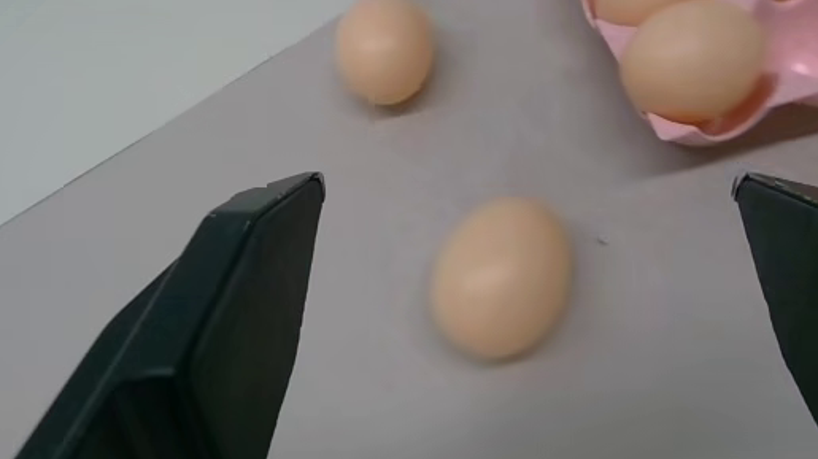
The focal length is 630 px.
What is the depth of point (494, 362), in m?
0.180
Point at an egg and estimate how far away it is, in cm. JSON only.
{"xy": [504, 266], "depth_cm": 16.9}
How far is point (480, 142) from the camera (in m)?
0.234
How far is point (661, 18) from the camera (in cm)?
20.0
